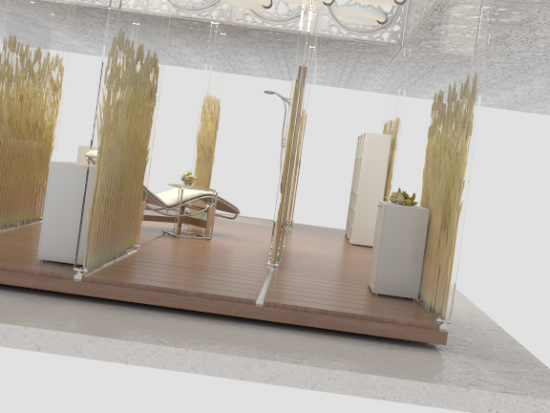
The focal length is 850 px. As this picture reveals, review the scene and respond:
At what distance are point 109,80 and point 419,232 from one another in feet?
8.76

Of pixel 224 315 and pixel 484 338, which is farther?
pixel 484 338

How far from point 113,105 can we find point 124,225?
128 centimetres

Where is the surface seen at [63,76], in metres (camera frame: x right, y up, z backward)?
(-2.20, 1.35, -8.79)

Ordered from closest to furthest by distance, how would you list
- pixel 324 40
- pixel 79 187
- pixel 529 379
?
1. pixel 529 379
2. pixel 79 187
3. pixel 324 40

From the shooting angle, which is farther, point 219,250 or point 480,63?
point 219,250

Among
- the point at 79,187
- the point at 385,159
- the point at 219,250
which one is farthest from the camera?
the point at 385,159

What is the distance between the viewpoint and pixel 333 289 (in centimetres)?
677

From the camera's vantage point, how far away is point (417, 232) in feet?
21.9

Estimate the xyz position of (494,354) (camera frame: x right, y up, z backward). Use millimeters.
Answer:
(1505, -1012, -5838)

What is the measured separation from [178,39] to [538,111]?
27.8 feet

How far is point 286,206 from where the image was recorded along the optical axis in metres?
7.94

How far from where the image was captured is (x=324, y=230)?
12793mm

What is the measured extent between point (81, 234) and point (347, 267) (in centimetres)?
330

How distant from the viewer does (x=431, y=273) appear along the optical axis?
247 inches

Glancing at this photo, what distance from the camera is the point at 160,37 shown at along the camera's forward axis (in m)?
7.24

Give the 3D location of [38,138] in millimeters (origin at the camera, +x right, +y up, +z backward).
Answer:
(-2308, 668, -8300)

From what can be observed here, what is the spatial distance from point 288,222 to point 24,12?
5.44 m

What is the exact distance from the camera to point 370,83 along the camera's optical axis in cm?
1739

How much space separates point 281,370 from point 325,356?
15.6 inches

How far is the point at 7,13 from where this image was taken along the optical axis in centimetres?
722

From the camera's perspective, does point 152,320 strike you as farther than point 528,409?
Yes

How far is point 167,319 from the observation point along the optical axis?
5.56 metres
